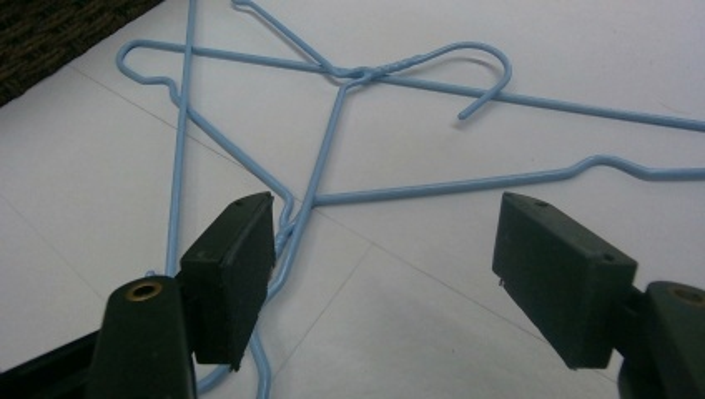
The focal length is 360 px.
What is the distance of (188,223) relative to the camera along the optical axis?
185mm

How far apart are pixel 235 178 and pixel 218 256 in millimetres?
137

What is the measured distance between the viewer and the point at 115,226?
0.189 metres

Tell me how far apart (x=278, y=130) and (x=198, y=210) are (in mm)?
65

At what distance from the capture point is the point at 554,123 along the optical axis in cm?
19.5

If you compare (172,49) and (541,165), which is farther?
(172,49)

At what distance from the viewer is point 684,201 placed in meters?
0.161

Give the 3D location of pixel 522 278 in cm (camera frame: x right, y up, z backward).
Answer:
(4.2, -1.9, -8.9)

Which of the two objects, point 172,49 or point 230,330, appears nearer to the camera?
point 230,330

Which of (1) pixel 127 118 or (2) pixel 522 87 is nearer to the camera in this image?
(2) pixel 522 87

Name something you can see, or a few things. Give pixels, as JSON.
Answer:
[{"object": "crossed hangers", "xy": [333, 132]}]

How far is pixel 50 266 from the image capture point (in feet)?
0.588

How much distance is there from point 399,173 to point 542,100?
94 millimetres

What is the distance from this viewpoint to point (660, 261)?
14.8cm

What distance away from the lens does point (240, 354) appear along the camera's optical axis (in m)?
0.075

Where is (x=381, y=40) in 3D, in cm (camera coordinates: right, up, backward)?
(2.2, 11.2, -25.3)

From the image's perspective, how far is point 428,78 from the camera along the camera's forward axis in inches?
8.89

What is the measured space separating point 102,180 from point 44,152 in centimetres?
5.7
